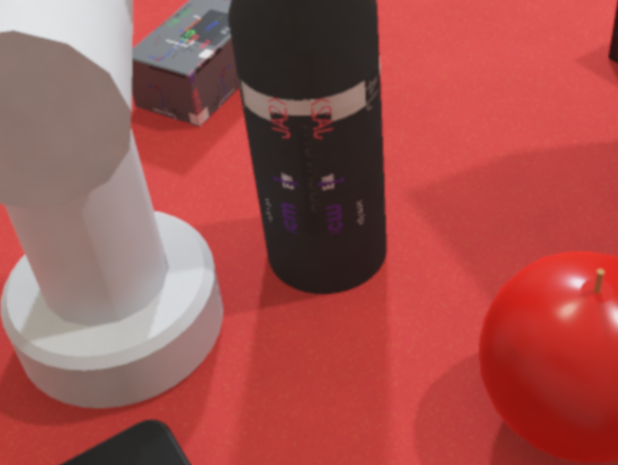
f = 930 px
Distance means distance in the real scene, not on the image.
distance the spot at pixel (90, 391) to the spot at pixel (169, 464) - 49 mm.
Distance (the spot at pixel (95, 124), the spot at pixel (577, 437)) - 200 mm.
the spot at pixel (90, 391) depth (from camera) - 397 mm.
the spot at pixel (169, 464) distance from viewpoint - 378 mm.
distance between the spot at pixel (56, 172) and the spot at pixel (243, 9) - 95 mm.
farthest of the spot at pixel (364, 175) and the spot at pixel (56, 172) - The spot at pixel (364, 175).
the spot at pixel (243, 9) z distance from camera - 353 mm.
